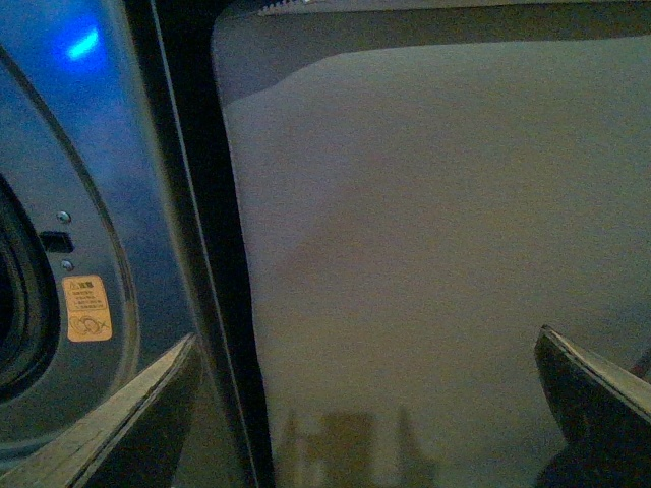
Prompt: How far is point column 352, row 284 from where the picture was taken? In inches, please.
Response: about 11.7 in

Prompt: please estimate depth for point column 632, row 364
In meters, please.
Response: about 0.327 m

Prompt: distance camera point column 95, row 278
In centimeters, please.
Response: about 28.9 cm

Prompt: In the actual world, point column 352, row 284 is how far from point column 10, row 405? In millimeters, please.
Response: about 339 mm

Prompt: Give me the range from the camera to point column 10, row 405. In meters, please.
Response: about 0.369 m

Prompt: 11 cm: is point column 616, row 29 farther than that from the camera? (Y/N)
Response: Y

